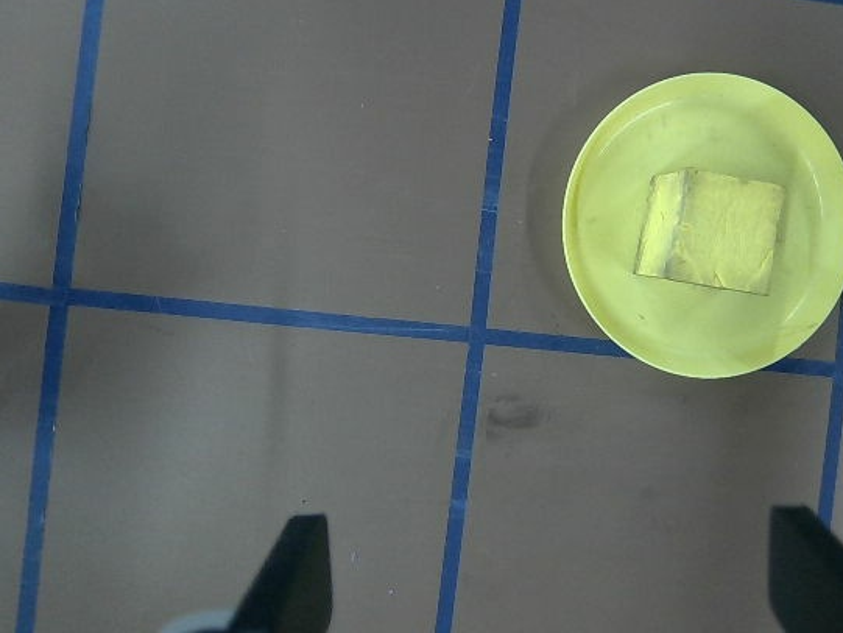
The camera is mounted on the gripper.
### Which of the two, the block located at 709,228 or the yellow plate located at 730,125, is physically smaller?
block

### Considering only horizontal position, should the block located at 709,228 be moved right or left to be centred in the frame?
left

### The block located at 709,228 doesn't move. Which direction in the frame, up or down, does the yellow plate located at 730,125 have to travel to reach it?
down

### Which way does the yellow plate located at 730,125 need to move, left or right, to be horizontally centred in the photo?
left

